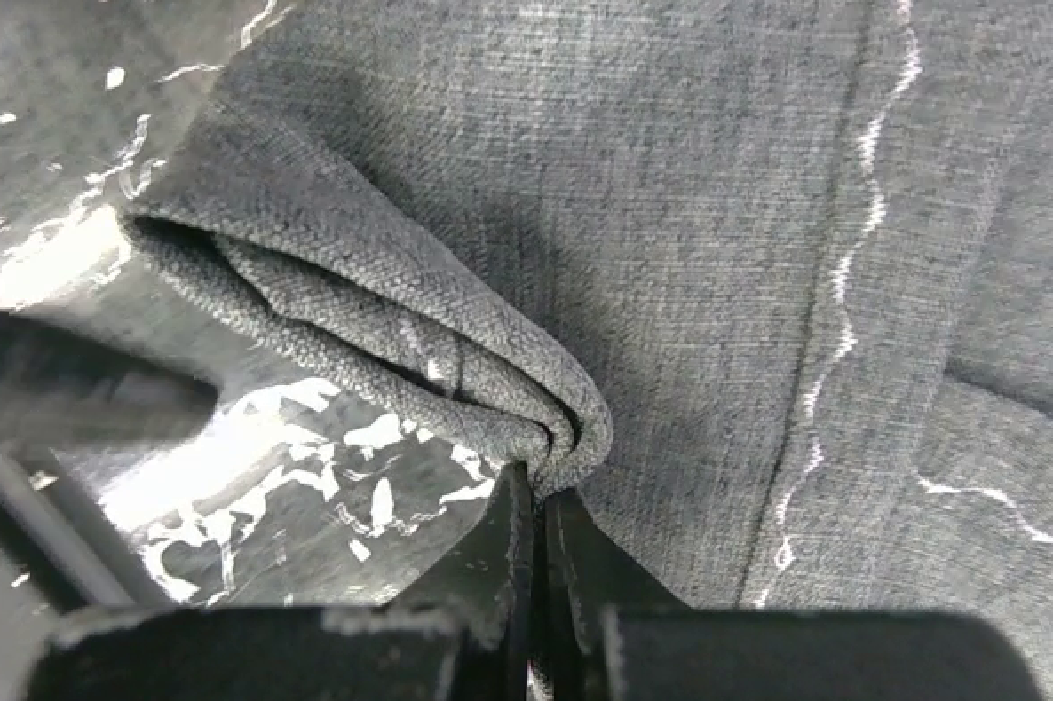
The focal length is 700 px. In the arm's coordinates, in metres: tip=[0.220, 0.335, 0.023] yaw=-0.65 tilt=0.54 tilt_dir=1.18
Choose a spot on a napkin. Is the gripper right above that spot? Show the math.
Napkin: at (720, 224)
Where the gripper would land: (541, 477)
Offset right in the image ≈ 0.034 m
Offset up in the image ≈ 0.053 m
Image right, in the arm's axes = (cos(yaw), sin(yaw)) = (cos(-0.65), sin(-0.65)) = (0.796, -0.605)
Image up, in the arm's axes = (-sin(yaw), cos(yaw)) = (0.605, 0.796)
Move = offset right × image right + offset up × image up = 0.034 × (0.796, -0.605) + 0.053 × (0.605, 0.796) = (0.059, 0.022) m
Target = tip + move = (0.220, 0.335) + (0.059, 0.022) = (0.279, 0.357) m
Length of the move = √(0.059² + 0.022²) = 0.063 m
Lined up (within 0.02 m)? 0.063 ≥ 0.02, so no
